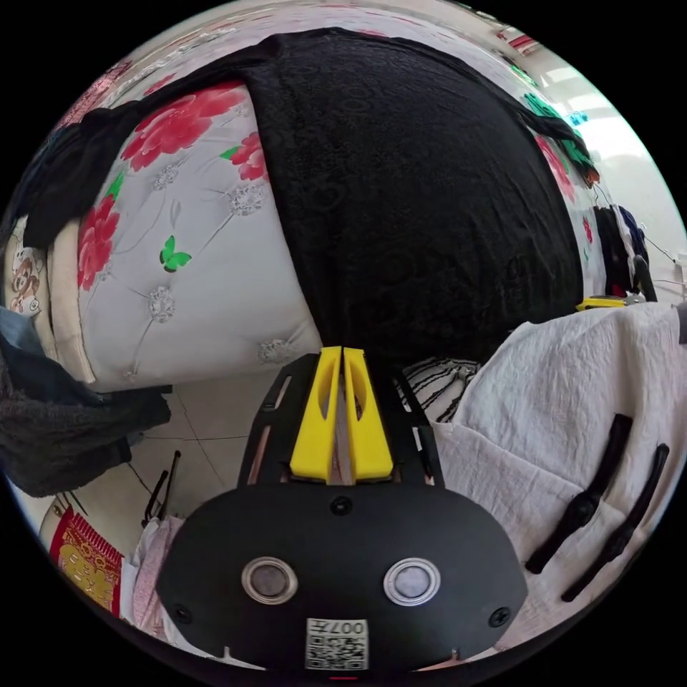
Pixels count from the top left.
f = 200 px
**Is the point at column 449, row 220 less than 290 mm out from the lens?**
yes

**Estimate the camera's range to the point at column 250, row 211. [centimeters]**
~12.6 cm

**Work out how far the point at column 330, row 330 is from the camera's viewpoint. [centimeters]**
~15.9 cm

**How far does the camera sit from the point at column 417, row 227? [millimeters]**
~149 mm

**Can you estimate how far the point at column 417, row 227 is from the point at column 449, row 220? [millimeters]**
~37 mm

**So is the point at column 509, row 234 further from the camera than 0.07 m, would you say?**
yes

